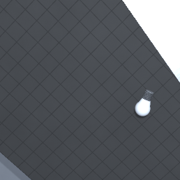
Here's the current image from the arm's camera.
From the camera, how far is the bulb at x=144, y=104?
[A] 0.95 metres
[B] 0.22 metres
[C] 0.35 metres
[D] 0.58 metres

C

From the camera, how far is pixel x=0, y=1?
[A] 0.38 metres
[B] 0.81 metres

A

From the camera, how far is pixel x=82, y=5?
[A] 0.24 metres
[B] 0.36 metres

B

From the camera, how far is pixel x=67, y=33?
[A] 0.37 metres
[B] 0.18 metres

A

From the camera, how far is pixel x=172, y=93?
[A] 0.24 metres
[B] 0.36 metres
[C] 0.54 metres
[D] 0.16 metres

B

From the camera, how far is pixel x=1, y=178?
[A] 0.68 metres
[B] 1.49 metres
[C] 3.26 metres
[D] 7.13 metres

B

What distance separates pixel x=136, y=58 from the camera?
[A] 0.12 metres
[B] 0.21 metres
[C] 0.36 metres

C

please estimate depth for pixel x=105, y=49
[A] 0.20 metres
[B] 0.37 metres
[C] 0.69 metres

B

